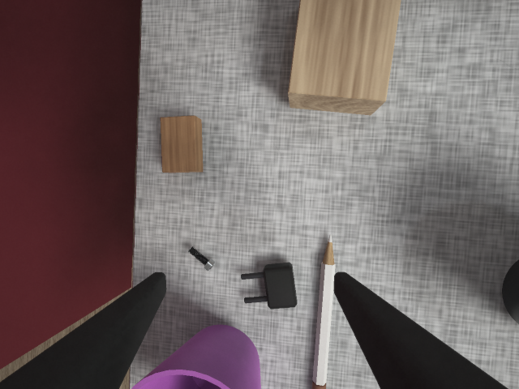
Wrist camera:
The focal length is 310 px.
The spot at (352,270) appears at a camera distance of 238 mm.
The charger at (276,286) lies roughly 73 mm from the fingertips.
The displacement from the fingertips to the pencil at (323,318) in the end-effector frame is 55 mm to the right, 59 mm down and 57 mm forward.
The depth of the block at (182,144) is 235 mm.
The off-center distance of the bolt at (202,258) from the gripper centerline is 39 mm to the left.
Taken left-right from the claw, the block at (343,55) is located 58 mm to the right.
